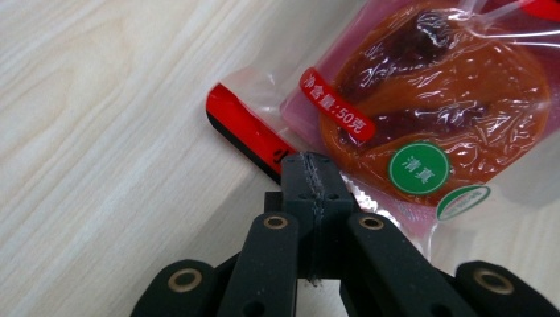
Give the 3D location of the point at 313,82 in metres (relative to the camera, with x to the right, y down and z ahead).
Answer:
(0.011, -0.024, 0.090)

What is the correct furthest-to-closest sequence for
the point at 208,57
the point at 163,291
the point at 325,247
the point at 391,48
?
1. the point at 208,57
2. the point at 391,48
3. the point at 325,247
4. the point at 163,291

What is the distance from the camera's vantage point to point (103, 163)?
111 millimetres

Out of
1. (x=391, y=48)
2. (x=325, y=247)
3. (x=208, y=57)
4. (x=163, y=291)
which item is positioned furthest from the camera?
(x=208, y=57)

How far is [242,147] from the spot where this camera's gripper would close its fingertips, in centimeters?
2.7

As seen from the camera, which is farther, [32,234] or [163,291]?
[32,234]

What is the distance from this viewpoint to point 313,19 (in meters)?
0.137

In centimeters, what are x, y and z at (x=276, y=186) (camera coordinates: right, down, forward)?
(-0.1, 1.1, 11.0)

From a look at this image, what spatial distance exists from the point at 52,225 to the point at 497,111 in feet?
0.536

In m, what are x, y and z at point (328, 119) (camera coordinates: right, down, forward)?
(0.016, -0.012, 0.091)

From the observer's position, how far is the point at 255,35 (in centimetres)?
13.2

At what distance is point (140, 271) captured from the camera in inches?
4.04

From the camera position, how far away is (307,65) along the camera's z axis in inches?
5.13

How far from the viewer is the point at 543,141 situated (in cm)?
13.2

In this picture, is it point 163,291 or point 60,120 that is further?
point 60,120

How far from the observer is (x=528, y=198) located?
0.125m

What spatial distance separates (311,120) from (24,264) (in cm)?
11.2

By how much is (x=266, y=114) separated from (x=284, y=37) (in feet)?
0.130

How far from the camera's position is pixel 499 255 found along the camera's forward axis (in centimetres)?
11.7

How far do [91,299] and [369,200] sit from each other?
102mm

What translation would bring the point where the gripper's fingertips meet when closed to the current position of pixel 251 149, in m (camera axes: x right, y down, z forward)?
(-0.021, -0.010, 0.001)

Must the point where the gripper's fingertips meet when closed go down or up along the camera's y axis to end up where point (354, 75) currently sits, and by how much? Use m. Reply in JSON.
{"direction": "up", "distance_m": 0.033}

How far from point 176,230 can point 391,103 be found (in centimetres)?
9.2

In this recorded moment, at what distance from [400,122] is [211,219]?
7.9 centimetres

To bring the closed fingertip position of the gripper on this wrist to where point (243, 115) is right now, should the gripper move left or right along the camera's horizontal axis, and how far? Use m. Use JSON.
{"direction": "left", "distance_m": 0.025}

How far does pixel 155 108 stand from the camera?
0.388ft

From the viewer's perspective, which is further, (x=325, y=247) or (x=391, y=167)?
(x=391, y=167)
